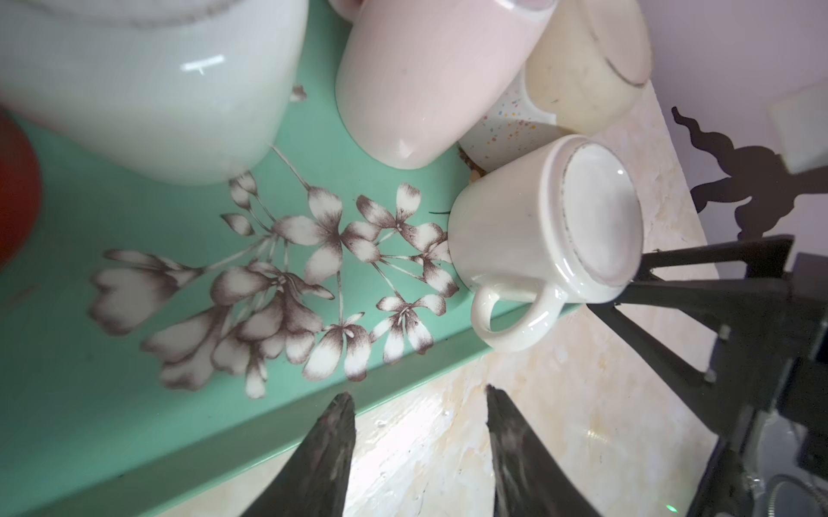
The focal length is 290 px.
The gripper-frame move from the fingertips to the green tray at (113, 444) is 12 centimeters left, 3 centimeters down and 1 centimeter forward.
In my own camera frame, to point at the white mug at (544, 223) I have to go up.
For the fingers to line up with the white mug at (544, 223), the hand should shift 6 centimeters right.
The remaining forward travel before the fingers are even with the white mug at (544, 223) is 6 centimeters.
